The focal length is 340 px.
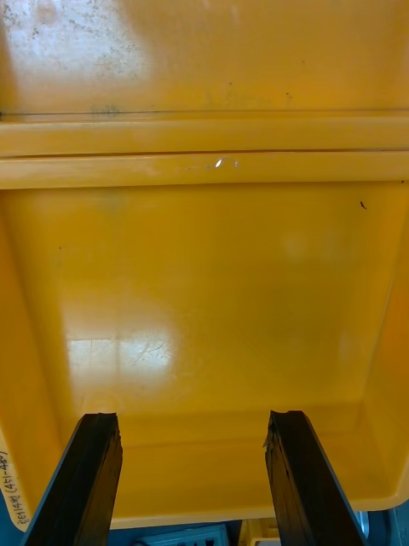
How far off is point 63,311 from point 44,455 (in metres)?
0.149

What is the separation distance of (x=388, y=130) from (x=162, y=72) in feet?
0.443

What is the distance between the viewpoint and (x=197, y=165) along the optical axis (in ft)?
0.554

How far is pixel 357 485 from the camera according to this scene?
0.301m

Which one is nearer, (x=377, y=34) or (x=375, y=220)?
(x=377, y=34)

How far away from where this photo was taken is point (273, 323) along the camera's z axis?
0.286 metres

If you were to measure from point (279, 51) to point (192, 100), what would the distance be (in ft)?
0.200

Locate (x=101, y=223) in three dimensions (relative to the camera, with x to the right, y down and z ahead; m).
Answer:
(-0.069, -0.030, 0.243)

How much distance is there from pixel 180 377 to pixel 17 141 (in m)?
0.229

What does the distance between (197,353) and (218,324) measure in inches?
1.37

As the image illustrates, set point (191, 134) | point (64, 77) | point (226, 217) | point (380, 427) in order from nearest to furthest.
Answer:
point (191, 134) → point (64, 77) → point (226, 217) → point (380, 427)

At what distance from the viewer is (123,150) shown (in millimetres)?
165

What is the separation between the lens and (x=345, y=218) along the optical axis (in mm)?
251

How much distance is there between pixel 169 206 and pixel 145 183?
69mm

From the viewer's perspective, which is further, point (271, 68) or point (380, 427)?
point (380, 427)

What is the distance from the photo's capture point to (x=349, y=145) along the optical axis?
6.67 inches

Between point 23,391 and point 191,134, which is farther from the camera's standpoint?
point 23,391

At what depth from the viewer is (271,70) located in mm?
210

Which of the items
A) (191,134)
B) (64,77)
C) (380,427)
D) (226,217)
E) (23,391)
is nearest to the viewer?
(191,134)

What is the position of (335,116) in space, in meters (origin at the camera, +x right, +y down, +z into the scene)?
(0.092, -0.098, 0.219)

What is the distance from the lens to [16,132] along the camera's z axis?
160 millimetres

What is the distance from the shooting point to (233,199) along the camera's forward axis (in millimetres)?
241

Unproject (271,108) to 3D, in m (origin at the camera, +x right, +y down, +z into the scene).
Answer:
(0.049, -0.102, 0.219)
